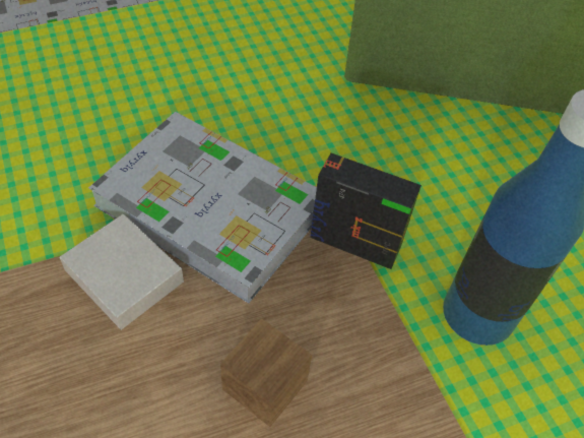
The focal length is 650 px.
Query: Camera-to-block at column 265, row 371 range? No need to be exact. Answer in a sentence.
Result: The block at column 265, row 371 sits about 0.45 m away.
Query: Can you tell me whether the box at column 122, row 270 or the laptop at column 526, row 41 is closer to the camera? Tell me briefly.
Result: Looks like the box.
Query: From where the camera is, is the spot at pixel column 295, row 239 the more distant one compared to the spot at pixel column 528, row 92?
Result: no
